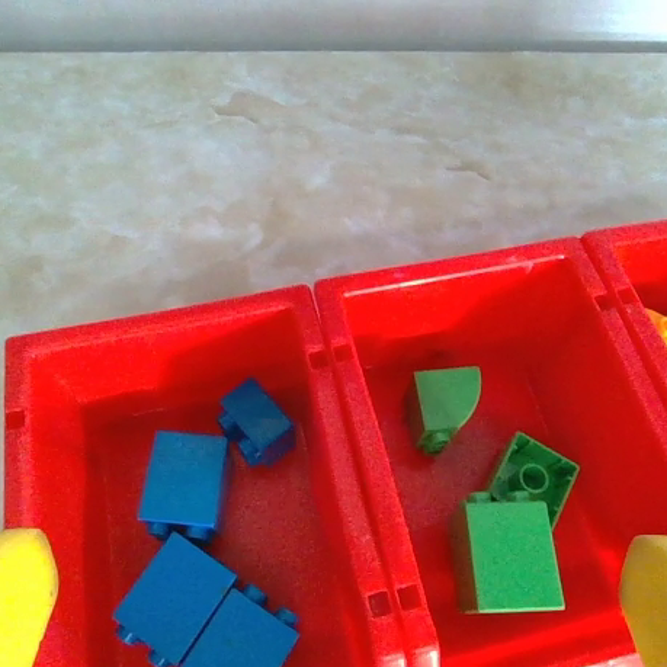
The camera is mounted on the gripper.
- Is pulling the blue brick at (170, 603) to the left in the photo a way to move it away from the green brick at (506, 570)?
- Yes
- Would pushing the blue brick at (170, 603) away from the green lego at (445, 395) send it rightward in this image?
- No
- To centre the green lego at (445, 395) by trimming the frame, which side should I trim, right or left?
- Left
